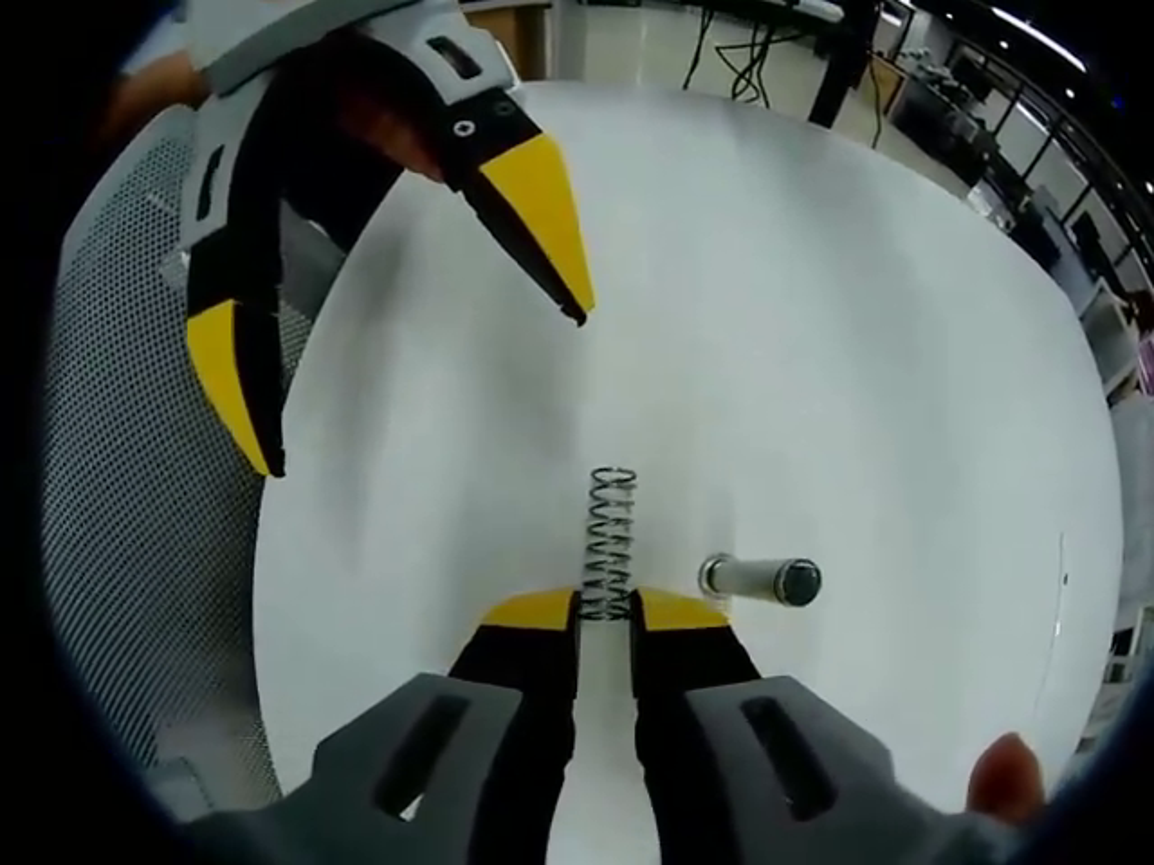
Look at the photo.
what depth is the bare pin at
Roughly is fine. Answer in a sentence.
The depth of the bare pin is 8 cm.
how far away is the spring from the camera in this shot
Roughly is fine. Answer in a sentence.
The picture puts the spring at a depth of 13 cm.
